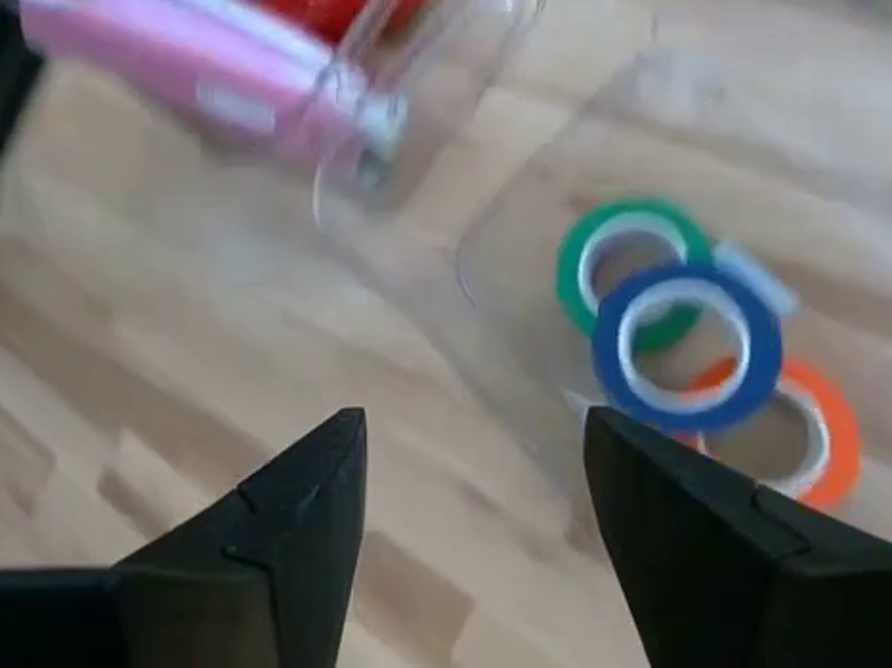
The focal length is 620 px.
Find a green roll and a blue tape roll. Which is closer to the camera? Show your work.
Green roll: at (629, 218), depth ≈ 24.5 cm
Blue tape roll: at (696, 283), depth ≈ 21.2 cm
Compare the depths: 21.2 < 24.5
Answer: blue tape roll
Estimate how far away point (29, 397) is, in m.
0.406
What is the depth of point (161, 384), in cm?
36.4
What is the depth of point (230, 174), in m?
0.366
